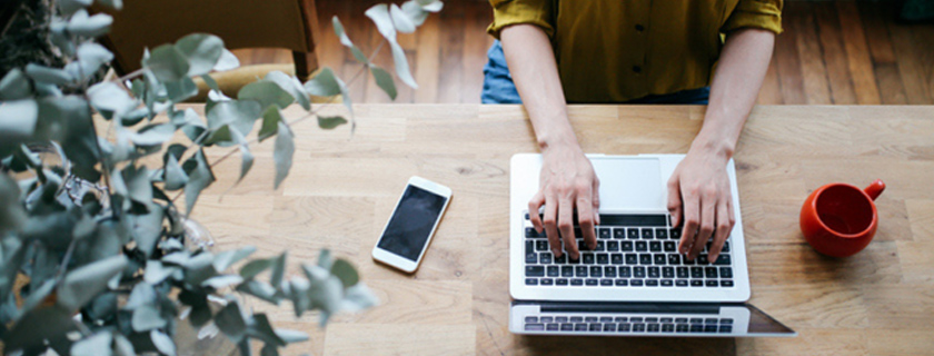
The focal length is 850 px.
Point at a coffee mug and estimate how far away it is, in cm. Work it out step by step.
Pixel: (841, 218)
Endpoints: (806, 239), (884, 189)
Apparent size = √((884 − 806)² + (239 − 189)²) = 93 px
Physical size ≈ 12.0 cm
Depth = focal length × physical size ÷ apparent size = 850 × 12.0 ÷ 93 = 109.7 cm
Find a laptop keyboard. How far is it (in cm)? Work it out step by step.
Pixel: (626, 258)
Endpoints: (526, 256), (731, 260)
Apparent size = √((731 − 526)² + (260 − 256)²) = 205 px
Physical size ≈ 26.1 cm
Depth = focal length × physical size ÷ apparent size = 850 × 26.1 ÷ 205 = 108.2 cm
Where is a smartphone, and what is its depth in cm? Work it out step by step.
Pixel: (411, 224)
Endpoints: (390, 265), (435, 183)
Apparent size = √((435 − 390)² + (265 − 183)²) = 94 px
Physical size ≈ 12.4 cm
Depth = focal length × physical size ÷ apparent size = 850 × 12.4 ÷ 94 = 112.1 cm
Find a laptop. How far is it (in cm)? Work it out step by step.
Pixel: (627, 265)
Endpoints: (512, 236), (796, 334)
Apparent size = √((796 − 512)² + (334 − 236)²) = 300 px
Physical size ≈ 38.1 cm
Depth = focal length × physical size ÷ apparent size = 850 × 38.1 ÷ 300 = 108.0 cm
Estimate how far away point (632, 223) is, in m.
1.108
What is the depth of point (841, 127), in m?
1.193
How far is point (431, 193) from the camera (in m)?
1.147
